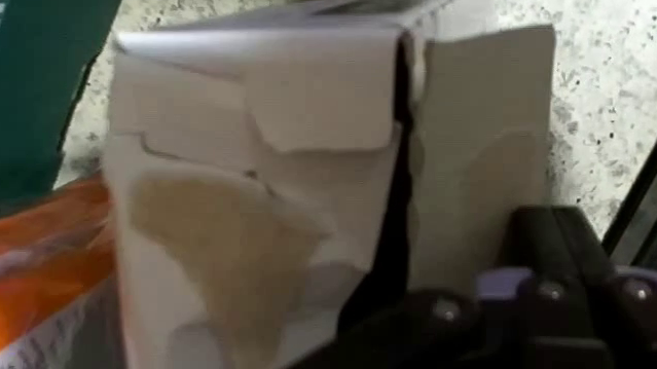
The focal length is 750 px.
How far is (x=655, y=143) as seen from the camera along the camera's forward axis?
0.386 meters

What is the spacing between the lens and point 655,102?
1.247 ft

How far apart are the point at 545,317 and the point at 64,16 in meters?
0.314

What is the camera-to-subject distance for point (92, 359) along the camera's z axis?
1.089ft

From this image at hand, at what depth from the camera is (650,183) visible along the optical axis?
1.252ft

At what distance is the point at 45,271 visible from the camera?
31.7cm

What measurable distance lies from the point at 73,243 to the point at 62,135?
123mm

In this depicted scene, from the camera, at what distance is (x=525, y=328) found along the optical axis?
0.113 m

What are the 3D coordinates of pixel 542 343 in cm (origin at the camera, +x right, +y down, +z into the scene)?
(3.0, 2.2, 10.2)

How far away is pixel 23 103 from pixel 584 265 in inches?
12.33

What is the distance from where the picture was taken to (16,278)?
0.308 m

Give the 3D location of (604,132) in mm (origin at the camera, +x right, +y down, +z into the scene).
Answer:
(147, -28, 390)

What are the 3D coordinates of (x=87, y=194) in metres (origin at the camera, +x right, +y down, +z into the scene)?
(-0.117, 0.005, 0.388)

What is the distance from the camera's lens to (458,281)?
0.529ft

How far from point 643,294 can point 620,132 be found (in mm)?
290

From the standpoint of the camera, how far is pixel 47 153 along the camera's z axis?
1.415 ft
